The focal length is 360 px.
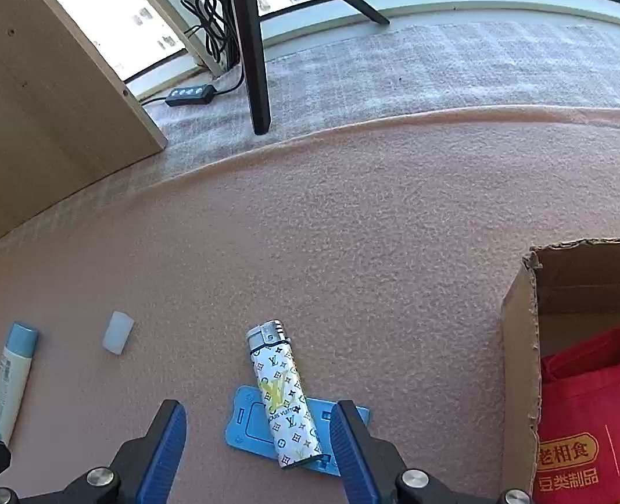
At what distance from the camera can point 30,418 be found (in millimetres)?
242

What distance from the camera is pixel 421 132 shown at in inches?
9.45

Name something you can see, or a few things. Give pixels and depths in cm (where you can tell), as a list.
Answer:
- flat blue plastic card holder (249, 428): 17.9 cm
- open brown cardboard box (519, 332): 12.3 cm
- white monogram-printed lighter (284, 401): 16.9 cm
- red printed bag (615, 436)

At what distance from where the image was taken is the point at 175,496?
0.17m

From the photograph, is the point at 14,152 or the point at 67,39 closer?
the point at 67,39

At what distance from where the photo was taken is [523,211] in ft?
0.63

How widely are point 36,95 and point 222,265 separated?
27.5cm

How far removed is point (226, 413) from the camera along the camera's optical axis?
0.19 m

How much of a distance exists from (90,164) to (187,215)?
0.18 meters

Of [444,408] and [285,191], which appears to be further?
[285,191]

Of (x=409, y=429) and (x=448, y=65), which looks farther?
(x=448, y=65)

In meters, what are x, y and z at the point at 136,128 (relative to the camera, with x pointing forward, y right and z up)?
(0.312, -0.165, 0.130)

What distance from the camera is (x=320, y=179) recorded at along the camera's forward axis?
0.25 m

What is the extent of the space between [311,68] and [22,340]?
391 mm

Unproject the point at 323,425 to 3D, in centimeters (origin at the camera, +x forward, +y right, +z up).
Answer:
(16.7, 0.9, -8.7)

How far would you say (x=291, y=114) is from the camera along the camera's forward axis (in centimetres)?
29.7

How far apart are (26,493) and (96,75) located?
1.351ft

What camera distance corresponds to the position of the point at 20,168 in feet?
1.09
